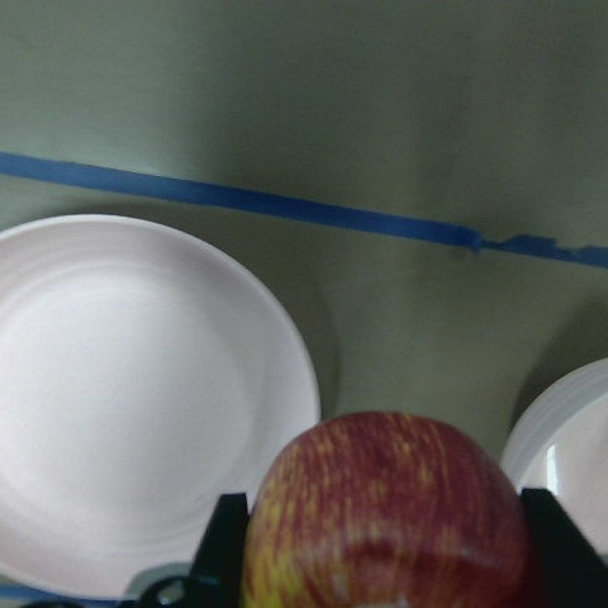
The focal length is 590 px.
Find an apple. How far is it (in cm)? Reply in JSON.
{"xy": [384, 509], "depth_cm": 11.9}
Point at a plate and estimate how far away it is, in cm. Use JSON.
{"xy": [119, 379], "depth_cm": 29.7}
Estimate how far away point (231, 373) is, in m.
0.299
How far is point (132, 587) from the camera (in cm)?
31.0
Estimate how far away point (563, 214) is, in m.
0.291
